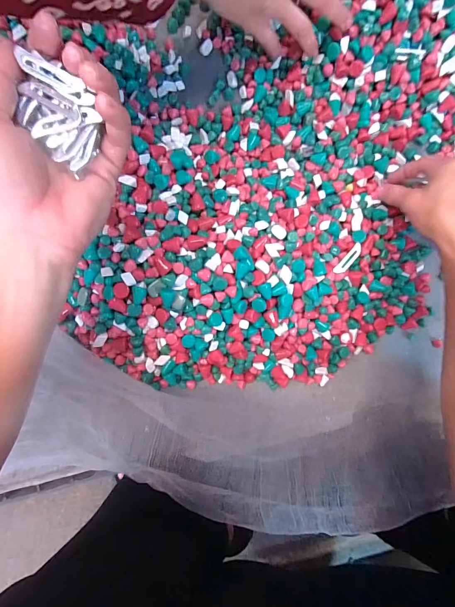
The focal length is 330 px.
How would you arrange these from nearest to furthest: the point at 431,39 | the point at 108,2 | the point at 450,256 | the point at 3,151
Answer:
the point at 3,151 < the point at 108,2 < the point at 450,256 < the point at 431,39

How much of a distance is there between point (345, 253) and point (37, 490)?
1.417 feet

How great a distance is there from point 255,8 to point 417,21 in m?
0.164

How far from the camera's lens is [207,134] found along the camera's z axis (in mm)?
363

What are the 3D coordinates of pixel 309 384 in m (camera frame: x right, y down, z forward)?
(0.095, 0.093, 0.378)

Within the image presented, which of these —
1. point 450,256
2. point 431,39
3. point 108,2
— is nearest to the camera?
point 108,2

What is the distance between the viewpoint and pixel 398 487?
0.343m

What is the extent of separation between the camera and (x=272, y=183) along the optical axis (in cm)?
35.9

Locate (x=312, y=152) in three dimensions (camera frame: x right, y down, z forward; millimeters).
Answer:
(93, -164, 359)

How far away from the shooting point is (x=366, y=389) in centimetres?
38.2

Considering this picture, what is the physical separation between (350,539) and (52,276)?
625 mm

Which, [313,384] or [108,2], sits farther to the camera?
[313,384]

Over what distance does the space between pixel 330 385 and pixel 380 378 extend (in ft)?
0.198

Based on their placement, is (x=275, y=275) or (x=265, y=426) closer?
(x=275, y=275)

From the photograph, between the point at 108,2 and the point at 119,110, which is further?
the point at 108,2

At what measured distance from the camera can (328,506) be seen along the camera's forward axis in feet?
1.056

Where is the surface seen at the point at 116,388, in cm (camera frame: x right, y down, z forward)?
(-10.8, 8.3, 32.0)

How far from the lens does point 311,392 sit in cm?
37.8

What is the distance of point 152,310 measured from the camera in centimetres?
30.7

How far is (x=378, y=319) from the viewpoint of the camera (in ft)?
1.205

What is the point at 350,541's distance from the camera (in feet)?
1.789

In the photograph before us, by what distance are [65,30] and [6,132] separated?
24.6 cm

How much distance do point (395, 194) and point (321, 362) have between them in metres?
0.194
